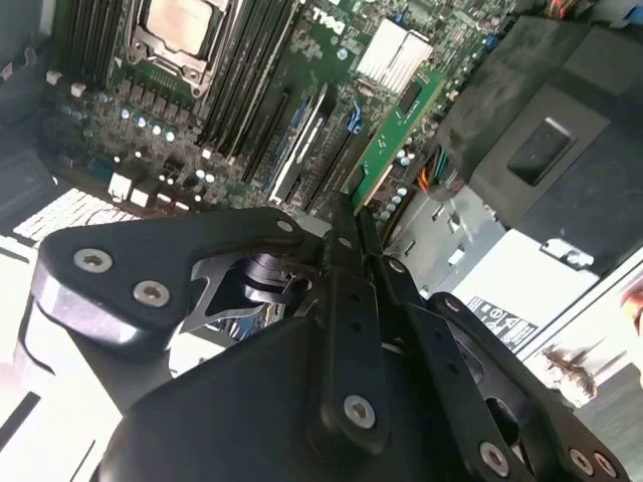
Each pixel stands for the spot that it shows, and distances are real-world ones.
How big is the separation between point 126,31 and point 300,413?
344mm

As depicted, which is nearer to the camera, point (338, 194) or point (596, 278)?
point (338, 194)

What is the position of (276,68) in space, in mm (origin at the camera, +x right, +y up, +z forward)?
(-35, 136, 318)

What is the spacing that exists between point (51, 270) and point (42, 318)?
0.038ft

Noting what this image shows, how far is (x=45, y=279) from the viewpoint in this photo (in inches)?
2.72

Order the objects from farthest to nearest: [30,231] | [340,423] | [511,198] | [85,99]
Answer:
[85,99] → [30,231] → [511,198] → [340,423]

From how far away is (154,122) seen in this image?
1.137 feet

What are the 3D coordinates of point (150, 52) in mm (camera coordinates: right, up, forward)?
(-136, 148, 315)

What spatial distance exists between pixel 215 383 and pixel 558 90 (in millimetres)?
215

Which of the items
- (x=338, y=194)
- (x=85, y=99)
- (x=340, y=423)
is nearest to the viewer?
(x=340, y=423)

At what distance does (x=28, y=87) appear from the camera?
1.045 ft

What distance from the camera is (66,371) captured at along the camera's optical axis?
2.91 inches

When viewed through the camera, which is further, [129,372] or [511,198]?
[511,198]

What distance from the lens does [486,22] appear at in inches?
11.27

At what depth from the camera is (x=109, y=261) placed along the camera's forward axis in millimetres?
76

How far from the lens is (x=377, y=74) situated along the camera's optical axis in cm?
30.8

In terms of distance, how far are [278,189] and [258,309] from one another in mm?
191

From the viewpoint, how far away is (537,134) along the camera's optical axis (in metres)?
0.207

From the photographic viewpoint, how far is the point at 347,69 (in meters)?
0.316

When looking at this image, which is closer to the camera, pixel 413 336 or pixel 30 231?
pixel 413 336

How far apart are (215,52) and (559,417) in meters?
0.321

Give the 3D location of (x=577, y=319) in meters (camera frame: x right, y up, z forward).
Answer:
(0.159, -0.051, 0.244)

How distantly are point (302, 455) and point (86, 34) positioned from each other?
0.365 m
